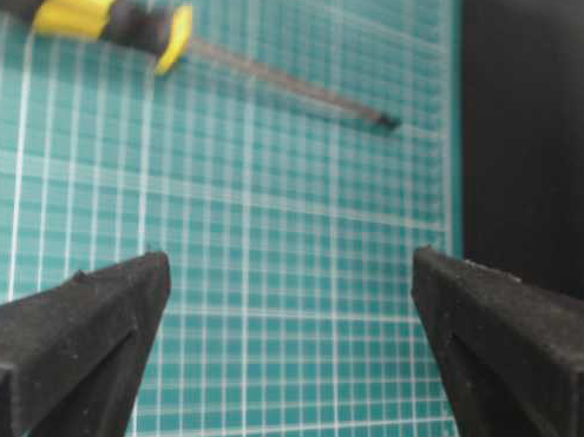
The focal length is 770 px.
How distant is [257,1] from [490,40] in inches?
6.41

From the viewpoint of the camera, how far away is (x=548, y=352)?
9.1 centimetres

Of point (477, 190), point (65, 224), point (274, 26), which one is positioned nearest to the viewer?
point (65, 224)

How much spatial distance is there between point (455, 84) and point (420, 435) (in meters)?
0.188

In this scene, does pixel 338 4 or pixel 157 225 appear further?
pixel 338 4

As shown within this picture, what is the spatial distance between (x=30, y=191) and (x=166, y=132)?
0.062 meters

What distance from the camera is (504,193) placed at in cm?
43.4

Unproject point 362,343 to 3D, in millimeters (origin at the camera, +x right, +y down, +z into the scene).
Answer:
(33, 59, 359)

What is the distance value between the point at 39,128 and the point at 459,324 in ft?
0.676

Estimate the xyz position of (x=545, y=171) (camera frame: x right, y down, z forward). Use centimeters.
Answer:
(15.1, -2.8, 46.0)

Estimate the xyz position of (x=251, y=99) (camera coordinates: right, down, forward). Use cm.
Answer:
(-1.8, -5.3, 34.1)

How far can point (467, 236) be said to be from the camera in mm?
411

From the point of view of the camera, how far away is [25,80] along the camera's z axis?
0.923 feet

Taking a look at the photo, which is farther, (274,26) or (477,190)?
(477,190)

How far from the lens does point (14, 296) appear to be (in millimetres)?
270

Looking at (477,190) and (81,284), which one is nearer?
(81,284)

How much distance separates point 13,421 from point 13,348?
13 millimetres

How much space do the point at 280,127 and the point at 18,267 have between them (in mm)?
133

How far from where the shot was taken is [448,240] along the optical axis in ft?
1.319

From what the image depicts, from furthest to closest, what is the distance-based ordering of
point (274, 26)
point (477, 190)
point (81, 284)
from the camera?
point (477, 190)
point (274, 26)
point (81, 284)

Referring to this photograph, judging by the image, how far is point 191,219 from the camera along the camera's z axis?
31.6 cm

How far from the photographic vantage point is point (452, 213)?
1.334 feet

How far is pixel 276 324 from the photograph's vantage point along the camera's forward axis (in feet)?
1.094
